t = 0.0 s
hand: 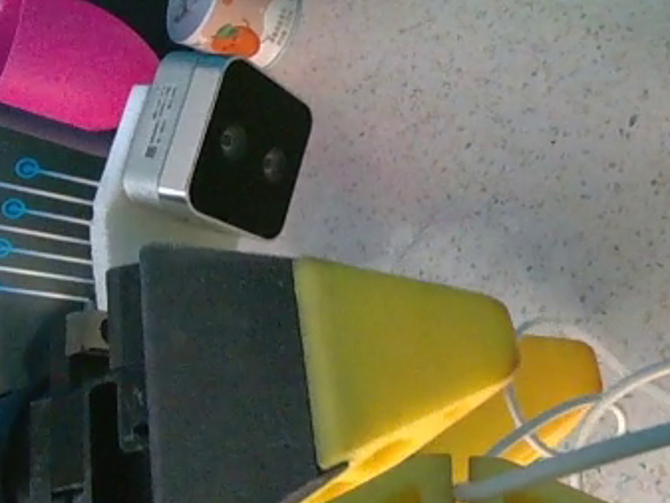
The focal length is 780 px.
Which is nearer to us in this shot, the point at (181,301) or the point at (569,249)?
point at (181,301)
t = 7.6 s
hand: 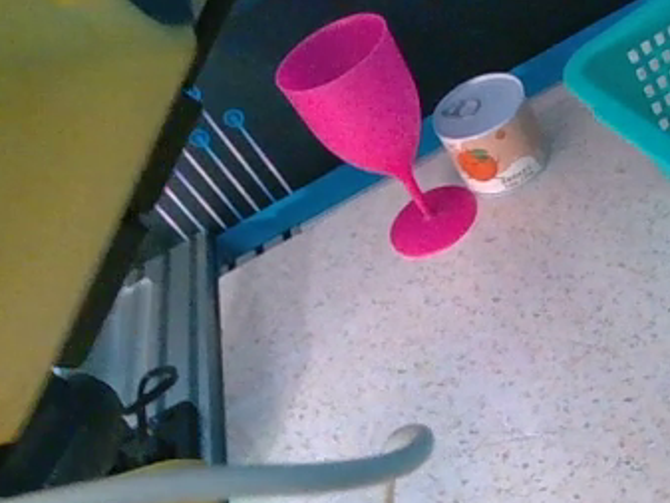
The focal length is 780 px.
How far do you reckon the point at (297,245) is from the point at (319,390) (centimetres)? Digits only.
16.7
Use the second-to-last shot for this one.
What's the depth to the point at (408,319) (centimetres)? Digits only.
13.1
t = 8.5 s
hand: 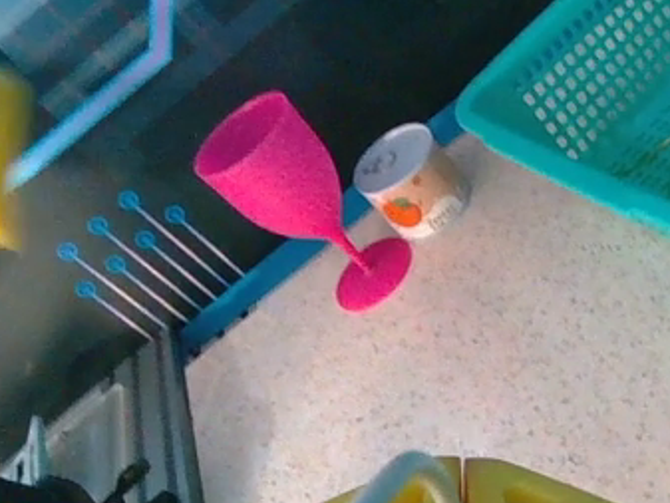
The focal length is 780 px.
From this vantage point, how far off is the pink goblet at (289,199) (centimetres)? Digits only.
55.8
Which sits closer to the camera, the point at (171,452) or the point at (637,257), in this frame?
point at (637,257)
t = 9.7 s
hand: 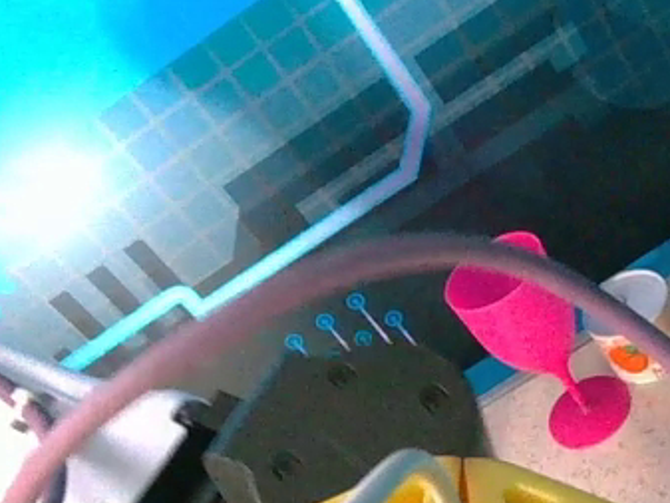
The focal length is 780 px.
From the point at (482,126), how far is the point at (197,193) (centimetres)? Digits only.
26.0
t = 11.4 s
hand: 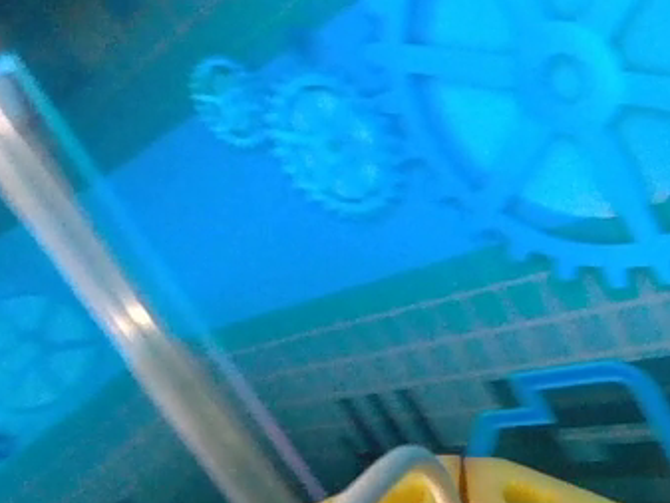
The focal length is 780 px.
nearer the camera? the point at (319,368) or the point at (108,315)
point at (319,368)
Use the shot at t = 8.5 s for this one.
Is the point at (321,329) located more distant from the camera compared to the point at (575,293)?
yes
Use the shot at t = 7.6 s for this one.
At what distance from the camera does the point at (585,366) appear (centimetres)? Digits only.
44.8
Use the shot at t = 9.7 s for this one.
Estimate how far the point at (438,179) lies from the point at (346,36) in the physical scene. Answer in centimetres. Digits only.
15.4
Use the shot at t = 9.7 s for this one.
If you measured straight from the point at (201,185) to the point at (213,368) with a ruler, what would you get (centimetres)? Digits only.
18.8
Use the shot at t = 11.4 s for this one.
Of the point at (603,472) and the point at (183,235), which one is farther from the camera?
point at (183,235)
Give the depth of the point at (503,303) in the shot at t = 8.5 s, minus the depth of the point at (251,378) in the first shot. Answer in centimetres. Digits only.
39.9
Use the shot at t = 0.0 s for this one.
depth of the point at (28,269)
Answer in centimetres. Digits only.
72.0
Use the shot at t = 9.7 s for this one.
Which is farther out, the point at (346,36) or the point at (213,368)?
point at (213,368)
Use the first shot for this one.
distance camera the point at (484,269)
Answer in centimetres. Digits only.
35.7
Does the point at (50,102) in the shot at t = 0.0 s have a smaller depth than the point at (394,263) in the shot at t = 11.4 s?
yes
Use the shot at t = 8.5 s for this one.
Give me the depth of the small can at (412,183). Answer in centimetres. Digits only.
59.4
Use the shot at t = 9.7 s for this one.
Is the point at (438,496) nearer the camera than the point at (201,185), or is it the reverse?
point at (438,496)
